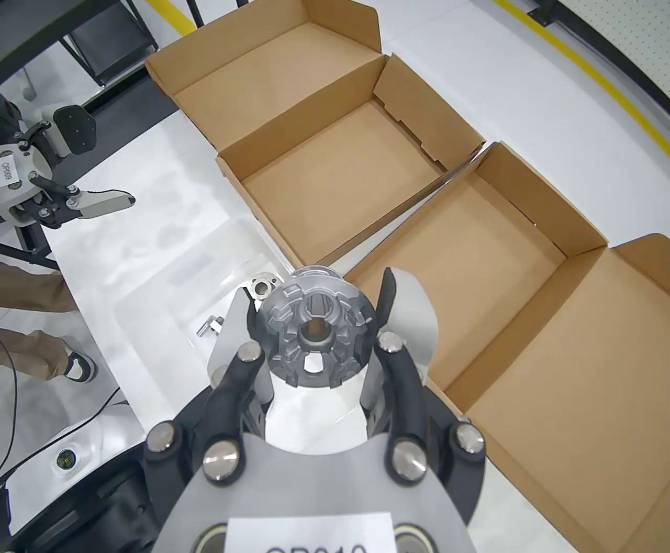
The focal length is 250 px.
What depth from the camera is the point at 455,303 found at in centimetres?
36.7

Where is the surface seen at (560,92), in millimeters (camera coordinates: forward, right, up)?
(1001, 1005, 794)

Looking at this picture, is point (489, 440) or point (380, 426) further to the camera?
point (489, 440)

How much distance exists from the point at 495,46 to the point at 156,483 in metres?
1.702

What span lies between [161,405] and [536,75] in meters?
1.717

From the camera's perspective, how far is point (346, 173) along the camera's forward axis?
0.408 meters

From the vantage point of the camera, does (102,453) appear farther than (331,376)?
Yes

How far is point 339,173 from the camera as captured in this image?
40.9 cm

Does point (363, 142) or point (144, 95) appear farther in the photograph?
point (144, 95)

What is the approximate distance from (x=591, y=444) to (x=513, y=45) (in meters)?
1.618

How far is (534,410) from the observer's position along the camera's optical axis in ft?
0.880

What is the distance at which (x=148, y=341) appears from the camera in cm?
36.5

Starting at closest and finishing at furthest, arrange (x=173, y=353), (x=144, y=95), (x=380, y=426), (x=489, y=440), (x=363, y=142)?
(x=380, y=426)
(x=489, y=440)
(x=173, y=353)
(x=363, y=142)
(x=144, y=95)

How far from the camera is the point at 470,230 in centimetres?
38.9

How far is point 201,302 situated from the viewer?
0.376 m

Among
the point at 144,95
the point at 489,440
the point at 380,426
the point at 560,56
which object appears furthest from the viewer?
the point at 560,56

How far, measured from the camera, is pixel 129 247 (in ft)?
1.298

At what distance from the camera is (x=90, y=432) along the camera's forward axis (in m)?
0.559

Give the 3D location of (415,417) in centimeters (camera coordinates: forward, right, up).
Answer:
(6.7, 2.2, -3.9)

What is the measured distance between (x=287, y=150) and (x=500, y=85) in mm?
1160

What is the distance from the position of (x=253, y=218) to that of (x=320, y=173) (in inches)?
5.18

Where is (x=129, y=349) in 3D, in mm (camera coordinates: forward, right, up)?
(363, -302, -113)

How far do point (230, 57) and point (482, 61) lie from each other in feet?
3.894
